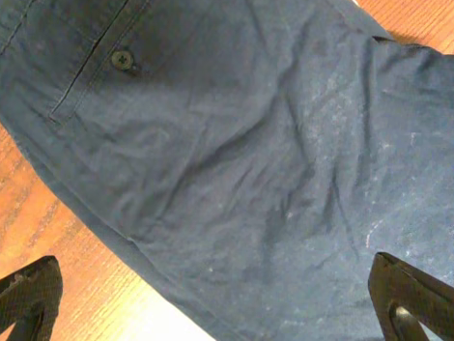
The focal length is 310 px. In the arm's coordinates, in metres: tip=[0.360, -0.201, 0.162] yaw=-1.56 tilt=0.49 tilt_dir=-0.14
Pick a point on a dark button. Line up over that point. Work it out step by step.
Dark button: pixel (122, 56)
Where the gripper would land: (197, 220)
Gap right in the picture ≈ -0.060 m
Gap up in the picture ≈ 0.125 m
Picture right, in the arm's axes = (cos(yaw), sin(yaw)) = (cos(-1.56), sin(-1.56)) = (0.011, -1.000)
Picture up, in the arm's axes = (-sin(yaw), cos(yaw)) = (1.000, 0.011)
Move = gap right × picture right + gap up × picture up = -0.060 × (0.011, -1.000) + 0.125 × (1.000, 0.011) = (0.124, 0.061) m
New position = tip + move = (0.360, -0.201) + (0.124, 0.061) = (0.484, -0.140) m
Distance to move = √(0.124² + 0.061²) = 0.138 m
Lined up before the move (within 0.02 m)? 0.138 ≥ 0.02, so no
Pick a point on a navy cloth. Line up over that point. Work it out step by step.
Navy cloth: pixel (266, 144)
Where the gripper would land: (197, 220)
Gap right in the picture ≈ 0.053 m
Gap up in the picture ≈ 0.060 m
Picture right, in the arm's axes = (cos(yaw), sin(yaw)) = (cos(-1.56), sin(-1.56)) = (0.011, -1.000)
Picture up, in the arm's axes = (-sin(yaw), cos(yaw)) = (1.000, 0.011)
Move = gap right × picture right + gap up × picture up = 0.053 × (0.011, -1.000) + 0.060 × (1.000, 0.011) = (0.061, -0.052) m
New position = tip + move = (0.360, -0.201) + (0.061, -0.052) = (0.421, -0.253) m
Distance to move = √(0.061² + (-0.052)²) = 0.080 m
Lined up before the move (within 0.02 m)? 0.080 ≥ 0.02, so no
